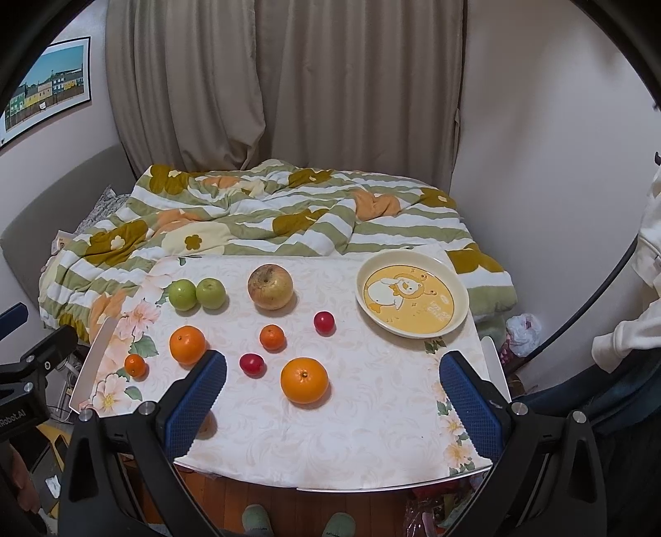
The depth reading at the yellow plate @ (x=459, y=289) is 411 mm.
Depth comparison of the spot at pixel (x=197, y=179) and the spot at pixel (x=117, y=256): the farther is the spot at pixel (x=197, y=179).
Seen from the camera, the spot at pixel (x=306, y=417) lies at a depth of 284 mm.
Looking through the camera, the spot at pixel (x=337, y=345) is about 363 mm away.
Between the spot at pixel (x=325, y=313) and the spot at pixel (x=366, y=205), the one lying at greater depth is the spot at pixel (x=366, y=205).
